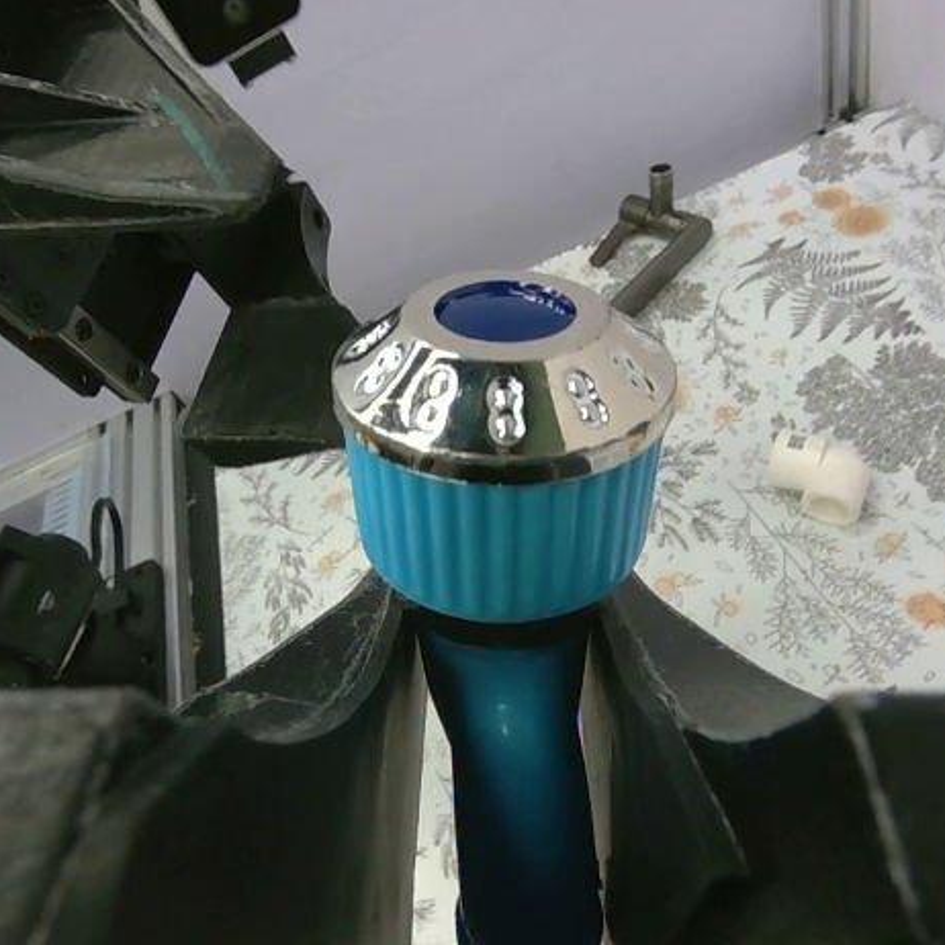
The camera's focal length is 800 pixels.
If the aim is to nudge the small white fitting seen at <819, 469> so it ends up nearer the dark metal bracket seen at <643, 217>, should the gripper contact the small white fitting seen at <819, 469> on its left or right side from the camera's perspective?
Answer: Right.
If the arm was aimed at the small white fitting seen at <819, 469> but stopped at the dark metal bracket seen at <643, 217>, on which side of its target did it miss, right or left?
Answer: Left.
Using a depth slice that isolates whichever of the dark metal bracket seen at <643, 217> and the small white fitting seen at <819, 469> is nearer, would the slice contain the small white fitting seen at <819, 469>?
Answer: Yes.
